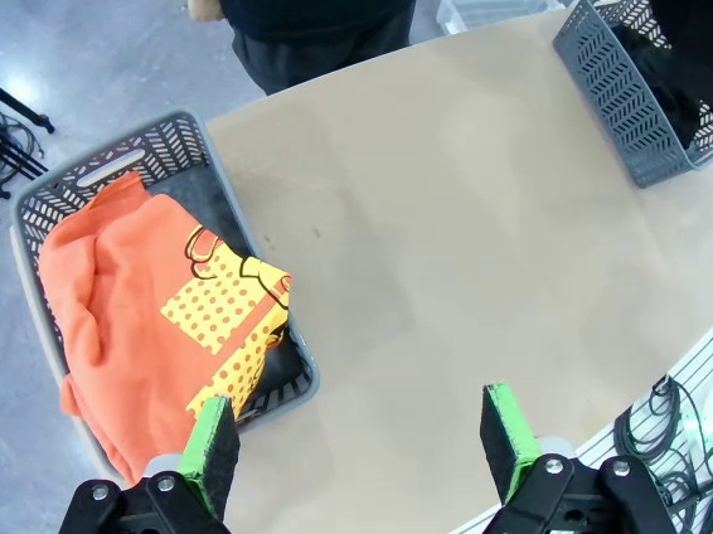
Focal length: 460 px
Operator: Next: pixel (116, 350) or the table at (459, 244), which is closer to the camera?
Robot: Pixel (116, 350)
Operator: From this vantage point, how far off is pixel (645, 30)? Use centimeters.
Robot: 61.5 centimeters
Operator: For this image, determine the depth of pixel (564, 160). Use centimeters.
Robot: 58.9 centimeters
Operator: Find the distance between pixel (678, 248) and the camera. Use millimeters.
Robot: 598 millimeters
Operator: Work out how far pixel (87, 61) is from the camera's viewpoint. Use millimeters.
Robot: 1415 millimeters
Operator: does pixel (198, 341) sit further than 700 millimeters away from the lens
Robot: No
